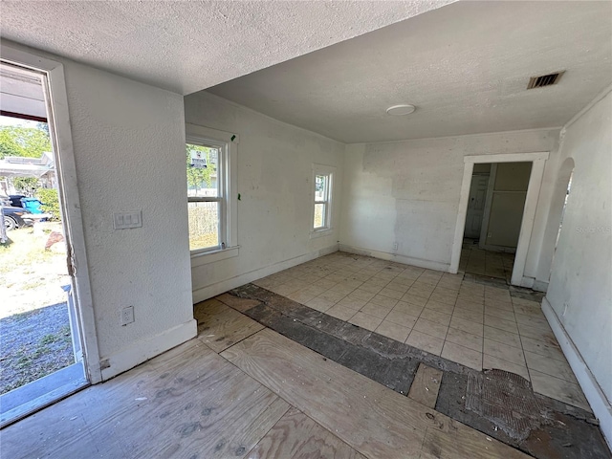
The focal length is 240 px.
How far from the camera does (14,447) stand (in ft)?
4.28

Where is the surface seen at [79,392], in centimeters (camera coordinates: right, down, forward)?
(-156, 112, 167)

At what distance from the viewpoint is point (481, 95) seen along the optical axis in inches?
94.9

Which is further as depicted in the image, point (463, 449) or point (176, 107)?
point (176, 107)

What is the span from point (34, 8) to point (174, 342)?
7.32ft

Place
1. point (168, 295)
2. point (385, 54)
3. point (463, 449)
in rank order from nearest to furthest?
point (463, 449) → point (385, 54) → point (168, 295)

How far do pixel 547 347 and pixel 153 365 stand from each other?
3.57 metres

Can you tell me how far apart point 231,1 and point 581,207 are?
3.35m

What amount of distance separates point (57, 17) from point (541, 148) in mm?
5207

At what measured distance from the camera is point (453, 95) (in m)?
2.43

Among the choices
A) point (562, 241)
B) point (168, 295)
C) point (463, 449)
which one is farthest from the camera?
point (562, 241)

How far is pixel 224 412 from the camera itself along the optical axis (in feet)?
5.12

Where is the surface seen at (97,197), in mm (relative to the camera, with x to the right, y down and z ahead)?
(-1407, -216, 1630)

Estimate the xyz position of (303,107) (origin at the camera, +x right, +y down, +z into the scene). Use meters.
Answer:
(-0.03, -1.50, 2.99)

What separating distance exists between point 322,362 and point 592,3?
108 inches

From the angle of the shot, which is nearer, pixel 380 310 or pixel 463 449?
pixel 463 449

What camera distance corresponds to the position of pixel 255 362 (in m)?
2.00

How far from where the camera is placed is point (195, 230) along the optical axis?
9.58ft

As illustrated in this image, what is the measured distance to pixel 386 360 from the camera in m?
2.10

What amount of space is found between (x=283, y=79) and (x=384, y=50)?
928mm

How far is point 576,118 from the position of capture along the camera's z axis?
2.89 meters

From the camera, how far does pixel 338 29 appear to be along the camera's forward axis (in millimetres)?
1084

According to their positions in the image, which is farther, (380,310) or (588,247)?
(380,310)
